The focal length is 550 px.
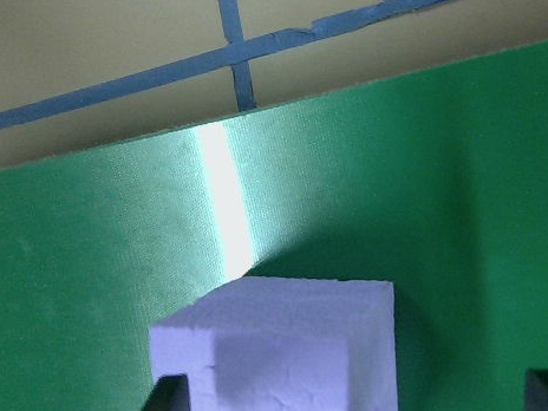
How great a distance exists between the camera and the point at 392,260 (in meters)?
0.19

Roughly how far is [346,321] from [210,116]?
0.16 meters

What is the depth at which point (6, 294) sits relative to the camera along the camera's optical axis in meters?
0.26

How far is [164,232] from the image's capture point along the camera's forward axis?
22.1 cm

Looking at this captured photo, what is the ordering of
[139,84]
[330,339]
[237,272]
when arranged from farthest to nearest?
1. [139,84]
2. [237,272]
3. [330,339]

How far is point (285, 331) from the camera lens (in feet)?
0.51

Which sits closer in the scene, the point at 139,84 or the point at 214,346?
the point at 214,346

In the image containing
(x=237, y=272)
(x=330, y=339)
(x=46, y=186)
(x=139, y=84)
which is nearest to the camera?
(x=330, y=339)

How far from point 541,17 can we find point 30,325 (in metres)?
0.26

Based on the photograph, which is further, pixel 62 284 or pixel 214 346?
pixel 62 284

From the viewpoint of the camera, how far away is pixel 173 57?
287mm

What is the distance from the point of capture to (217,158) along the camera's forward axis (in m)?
0.21

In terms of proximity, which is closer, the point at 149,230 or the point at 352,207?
the point at 352,207

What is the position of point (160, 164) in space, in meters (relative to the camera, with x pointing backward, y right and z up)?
(-0.217, -0.044, 0.016)

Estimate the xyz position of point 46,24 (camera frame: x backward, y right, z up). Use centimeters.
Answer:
(-31.5, -12.8, 10.3)

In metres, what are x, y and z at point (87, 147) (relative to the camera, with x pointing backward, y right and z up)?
(-0.315, -0.104, 0.033)

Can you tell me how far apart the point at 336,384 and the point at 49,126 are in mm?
246

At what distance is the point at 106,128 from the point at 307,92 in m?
0.12

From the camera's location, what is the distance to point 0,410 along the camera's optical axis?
0.874 feet

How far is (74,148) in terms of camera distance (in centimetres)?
31.8

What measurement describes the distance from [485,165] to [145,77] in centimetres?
19.1

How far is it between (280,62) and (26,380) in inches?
7.40

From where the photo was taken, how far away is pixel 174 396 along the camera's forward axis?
136 millimetres
